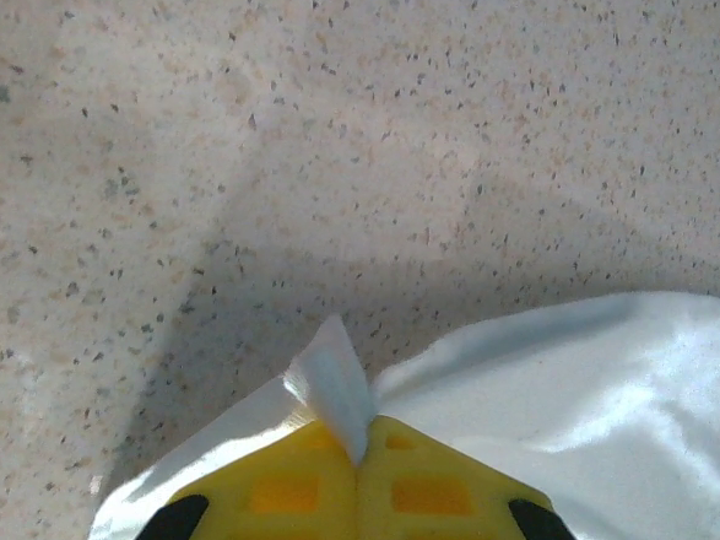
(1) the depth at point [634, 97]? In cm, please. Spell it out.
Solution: twenty-one centimetres
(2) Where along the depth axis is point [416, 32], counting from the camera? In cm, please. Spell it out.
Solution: sixteen centimetres
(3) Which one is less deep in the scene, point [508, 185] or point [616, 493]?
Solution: point [508, 185]
